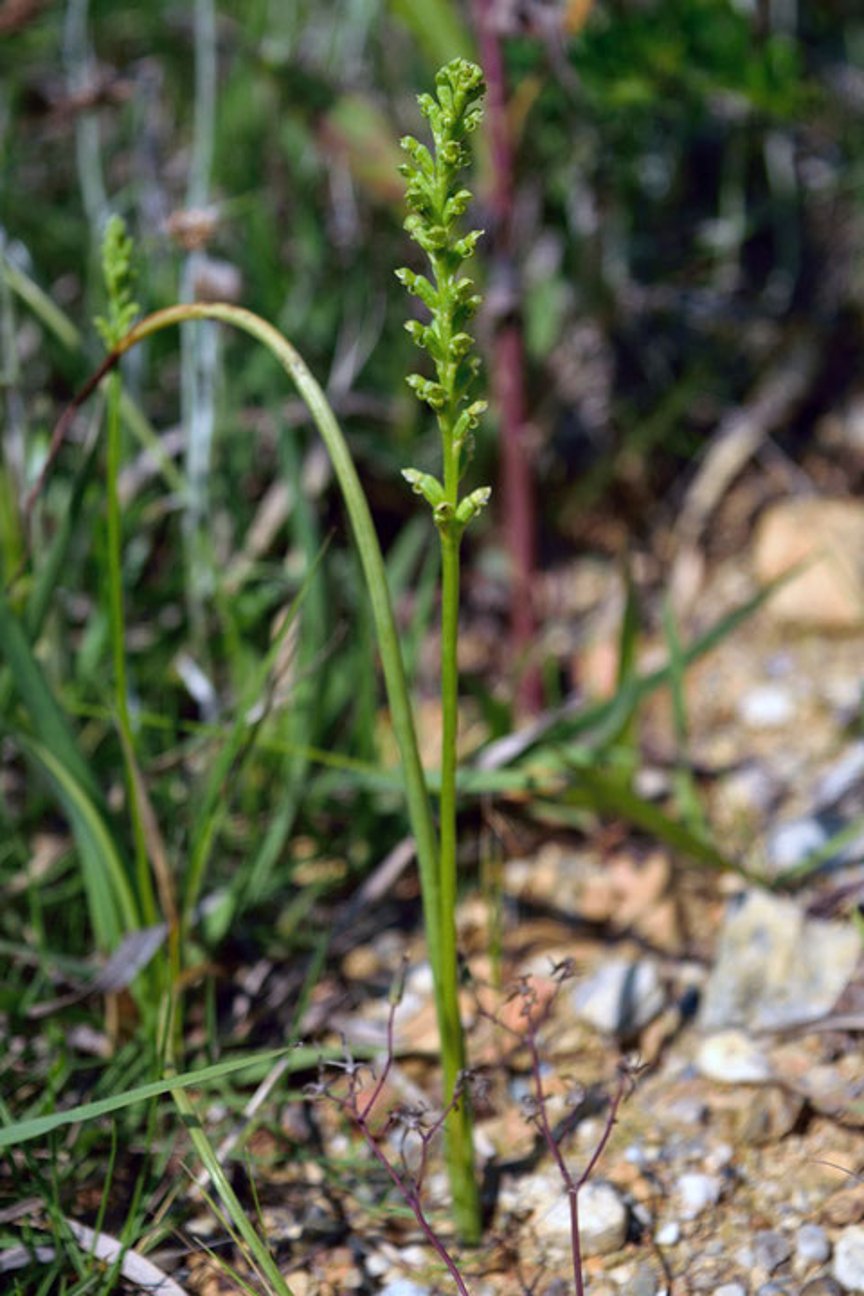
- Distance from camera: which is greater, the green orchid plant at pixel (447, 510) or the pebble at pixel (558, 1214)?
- That's the pebble.
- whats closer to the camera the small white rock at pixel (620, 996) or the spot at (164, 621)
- I'd say the small white rock at pixel (620, 996).
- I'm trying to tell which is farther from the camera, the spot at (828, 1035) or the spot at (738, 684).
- It would be the spot at (738, 684).
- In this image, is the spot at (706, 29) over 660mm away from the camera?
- nope
